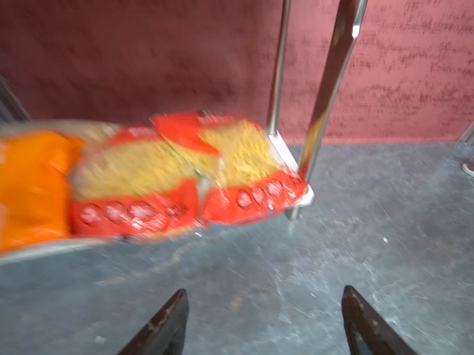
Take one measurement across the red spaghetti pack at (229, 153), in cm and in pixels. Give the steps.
Physical span ~ 16.9 cm
Opposite edges: (209, 113), (263, 218)
Apparent span = sqrt((263 - 209)**2 + (218 - 113)**2) = 118 px
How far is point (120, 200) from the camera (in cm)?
23.4
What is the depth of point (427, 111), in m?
0.576
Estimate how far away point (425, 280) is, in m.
0.317
